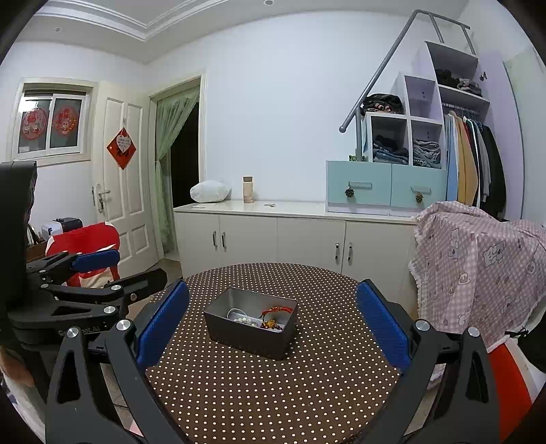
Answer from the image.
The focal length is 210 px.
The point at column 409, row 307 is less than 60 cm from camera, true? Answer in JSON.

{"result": false}

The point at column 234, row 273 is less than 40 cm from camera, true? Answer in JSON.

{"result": false}

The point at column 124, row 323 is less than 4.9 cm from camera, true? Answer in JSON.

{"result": false}

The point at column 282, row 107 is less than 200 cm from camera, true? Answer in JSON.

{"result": true}

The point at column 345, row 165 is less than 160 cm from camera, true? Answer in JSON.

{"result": true}

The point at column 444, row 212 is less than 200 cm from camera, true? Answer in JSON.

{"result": true}

